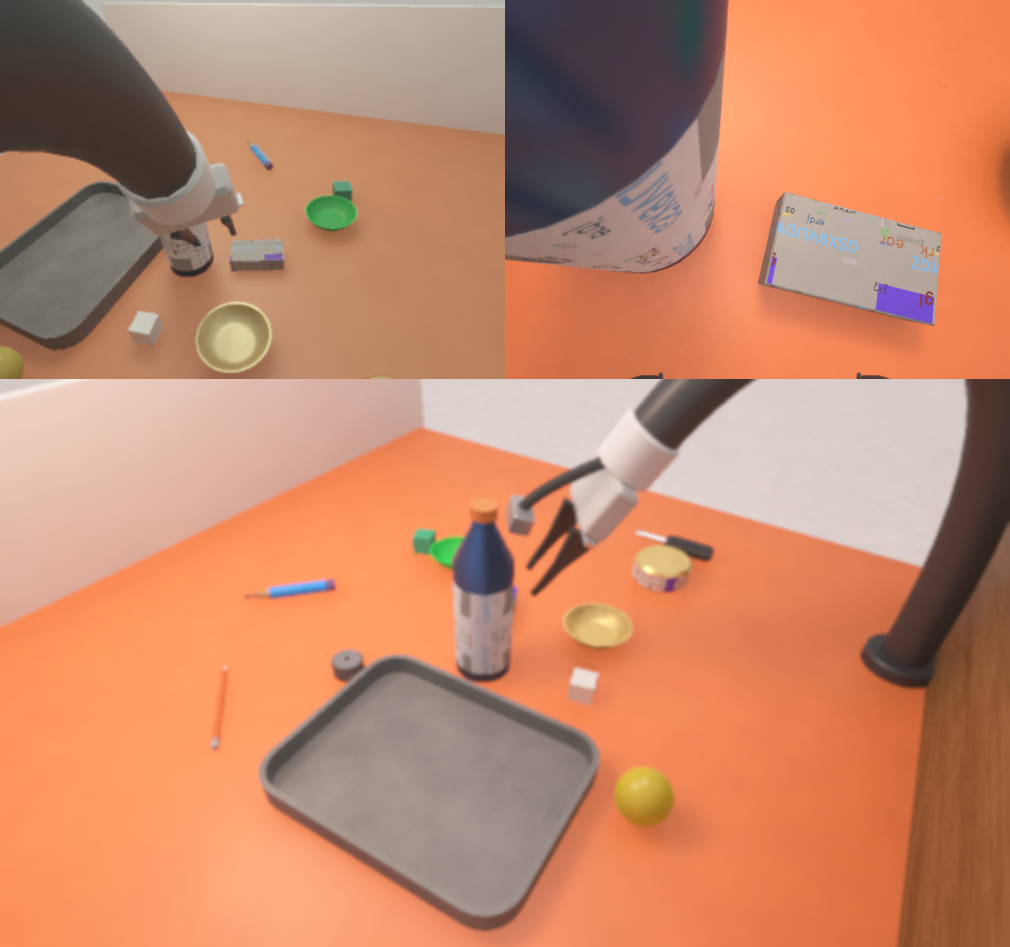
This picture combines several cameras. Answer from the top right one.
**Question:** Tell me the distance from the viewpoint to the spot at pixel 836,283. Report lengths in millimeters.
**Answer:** 153 mm

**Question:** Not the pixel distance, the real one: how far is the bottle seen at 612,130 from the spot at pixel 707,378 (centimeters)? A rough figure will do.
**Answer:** 16 cm

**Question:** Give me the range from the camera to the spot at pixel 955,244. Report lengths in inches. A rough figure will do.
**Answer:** 8 in

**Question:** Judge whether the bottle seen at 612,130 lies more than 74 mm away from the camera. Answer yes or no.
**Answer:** no

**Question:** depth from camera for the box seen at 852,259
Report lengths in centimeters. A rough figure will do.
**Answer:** 16 cm

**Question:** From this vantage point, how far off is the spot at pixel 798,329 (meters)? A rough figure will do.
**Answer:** 0.17 m

